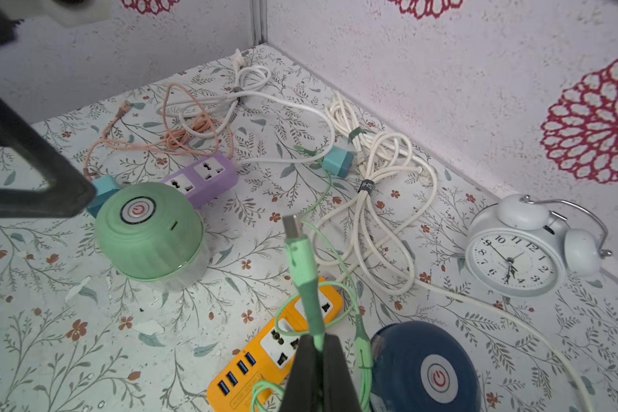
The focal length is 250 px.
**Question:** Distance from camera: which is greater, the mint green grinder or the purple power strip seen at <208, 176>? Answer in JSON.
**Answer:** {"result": "purple power strip"}

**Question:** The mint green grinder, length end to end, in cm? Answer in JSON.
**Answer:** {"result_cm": 12.0}

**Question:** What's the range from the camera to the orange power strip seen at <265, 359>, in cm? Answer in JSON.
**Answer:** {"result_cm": 25.2}

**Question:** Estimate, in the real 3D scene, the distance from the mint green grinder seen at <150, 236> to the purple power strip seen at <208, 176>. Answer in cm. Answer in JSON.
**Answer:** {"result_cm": 16.1}

